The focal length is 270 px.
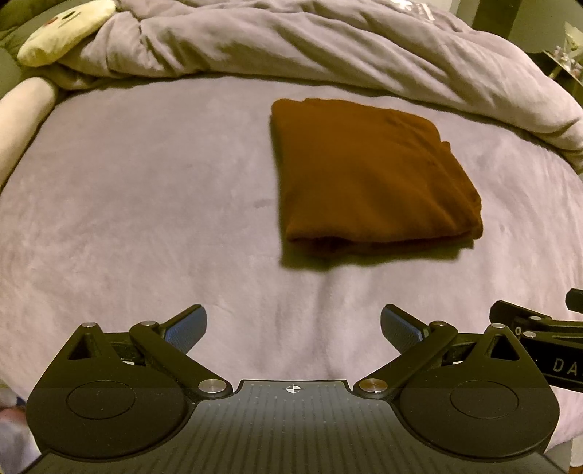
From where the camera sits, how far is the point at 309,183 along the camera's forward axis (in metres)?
0.256

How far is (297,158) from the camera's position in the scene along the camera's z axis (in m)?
0.277

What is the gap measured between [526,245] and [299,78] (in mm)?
482

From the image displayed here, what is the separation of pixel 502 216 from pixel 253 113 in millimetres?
412

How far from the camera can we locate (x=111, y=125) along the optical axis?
0.384 m

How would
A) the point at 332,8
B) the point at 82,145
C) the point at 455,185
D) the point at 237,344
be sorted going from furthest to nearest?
the point at 332,8, the point at 82,145, the point at 455,185, the point at 237,344

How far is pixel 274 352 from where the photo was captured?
0.742ft

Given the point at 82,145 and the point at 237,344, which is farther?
the point at 82,145

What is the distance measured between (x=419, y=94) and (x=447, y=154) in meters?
0.214

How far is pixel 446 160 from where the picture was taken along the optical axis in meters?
0.289

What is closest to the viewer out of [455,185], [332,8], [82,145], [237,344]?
[237,344]

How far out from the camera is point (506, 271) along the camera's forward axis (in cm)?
26.4

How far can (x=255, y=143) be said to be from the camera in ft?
1.178

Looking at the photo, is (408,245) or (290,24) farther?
(290,24)

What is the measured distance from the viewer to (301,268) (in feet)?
0.877

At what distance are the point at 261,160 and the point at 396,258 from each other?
0.207 metres

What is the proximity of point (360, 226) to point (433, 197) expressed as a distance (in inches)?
3.57

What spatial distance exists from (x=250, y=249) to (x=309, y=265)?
6.2 centimetres

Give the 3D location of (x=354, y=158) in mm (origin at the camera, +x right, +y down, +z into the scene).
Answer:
(62, -82, 260)

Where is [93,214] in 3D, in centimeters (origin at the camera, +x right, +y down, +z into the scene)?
(-25.9, -3.4, 28.6)

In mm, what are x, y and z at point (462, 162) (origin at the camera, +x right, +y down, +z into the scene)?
(279, -127, 370)

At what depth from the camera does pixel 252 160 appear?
0.342m

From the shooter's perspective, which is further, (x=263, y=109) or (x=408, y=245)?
(x=263, y=109)
